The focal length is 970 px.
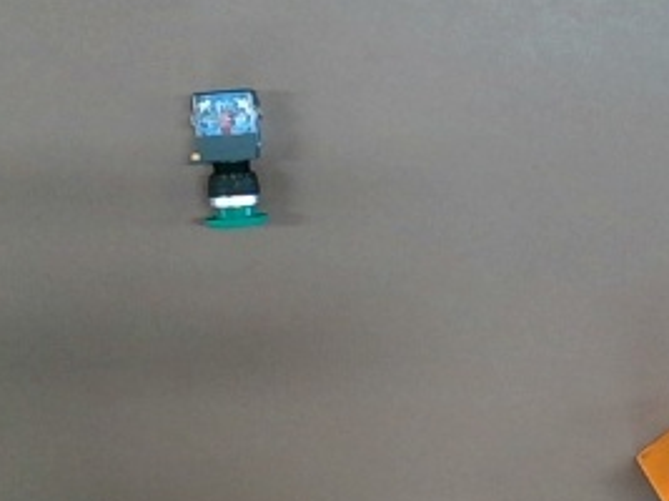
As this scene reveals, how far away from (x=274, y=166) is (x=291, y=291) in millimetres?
77

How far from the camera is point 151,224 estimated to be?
1.934 ft

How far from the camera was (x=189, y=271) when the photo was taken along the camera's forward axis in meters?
0.594

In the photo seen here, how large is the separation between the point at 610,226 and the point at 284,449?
0.801 ft

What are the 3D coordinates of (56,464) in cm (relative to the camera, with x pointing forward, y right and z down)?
(62.3, -17.5, 13.6)

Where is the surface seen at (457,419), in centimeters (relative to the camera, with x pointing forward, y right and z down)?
(60.2, 7.7, 10.6)

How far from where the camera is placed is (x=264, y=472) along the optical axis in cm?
61.6

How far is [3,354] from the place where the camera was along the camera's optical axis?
0.611 m

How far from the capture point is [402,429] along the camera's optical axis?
0.605m

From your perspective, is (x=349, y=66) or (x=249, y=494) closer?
(x=349, y=66)

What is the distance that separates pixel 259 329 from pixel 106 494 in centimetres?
14.9

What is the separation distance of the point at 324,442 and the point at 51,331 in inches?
7.14

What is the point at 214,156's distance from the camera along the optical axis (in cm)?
55.2

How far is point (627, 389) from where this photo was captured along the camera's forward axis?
0.591m

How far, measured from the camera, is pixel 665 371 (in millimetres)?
587

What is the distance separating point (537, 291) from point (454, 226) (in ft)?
0.212

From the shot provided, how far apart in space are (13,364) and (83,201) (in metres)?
0.113

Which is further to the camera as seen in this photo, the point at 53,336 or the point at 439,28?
the point at 53,336

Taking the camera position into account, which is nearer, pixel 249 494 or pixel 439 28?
pixel 439 28

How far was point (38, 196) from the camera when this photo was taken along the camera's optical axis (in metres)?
0.590

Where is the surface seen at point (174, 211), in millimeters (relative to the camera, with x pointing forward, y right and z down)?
(587, -95, -23)
